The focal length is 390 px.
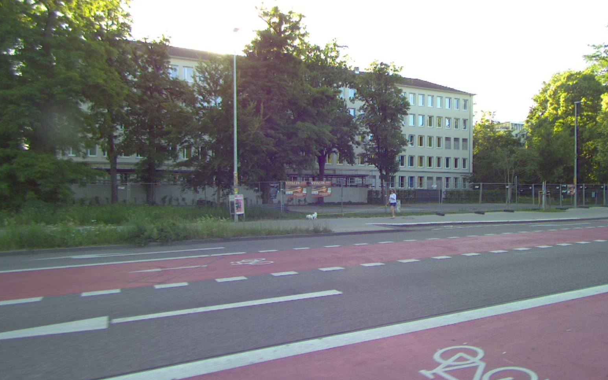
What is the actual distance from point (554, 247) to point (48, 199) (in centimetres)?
1917

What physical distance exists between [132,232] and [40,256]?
2.91 m

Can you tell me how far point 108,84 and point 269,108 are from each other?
1017 centimetres

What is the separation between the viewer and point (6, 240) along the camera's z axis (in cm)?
1094

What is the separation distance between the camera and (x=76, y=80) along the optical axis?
686 inches

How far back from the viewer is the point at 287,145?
2609 centimetres

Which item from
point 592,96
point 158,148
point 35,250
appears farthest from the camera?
point 592,96

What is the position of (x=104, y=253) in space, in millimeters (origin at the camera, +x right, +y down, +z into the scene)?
(-4895, 1499, 9651)

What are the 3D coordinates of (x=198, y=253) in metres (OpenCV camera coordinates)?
(-2.54, 1.46, 9.39)

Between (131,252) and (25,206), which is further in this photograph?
(25,206)

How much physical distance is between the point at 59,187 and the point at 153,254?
1054cm

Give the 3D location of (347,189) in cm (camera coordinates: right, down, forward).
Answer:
(542, -2, 4717)

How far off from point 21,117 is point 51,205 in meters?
3.62

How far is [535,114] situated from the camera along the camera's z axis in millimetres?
65381

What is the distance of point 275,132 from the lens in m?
25.9

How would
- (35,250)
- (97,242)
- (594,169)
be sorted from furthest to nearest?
(594,169) → (97,242) → (35,250)

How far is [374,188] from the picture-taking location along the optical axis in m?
48.5

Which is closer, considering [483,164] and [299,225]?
[299,225]

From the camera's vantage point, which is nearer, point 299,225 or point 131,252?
point 131,252

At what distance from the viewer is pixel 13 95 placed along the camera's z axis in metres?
16.0

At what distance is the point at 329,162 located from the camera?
56818 millimetres

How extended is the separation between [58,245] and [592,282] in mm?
12490

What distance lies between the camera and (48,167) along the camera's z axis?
16502 millimetres
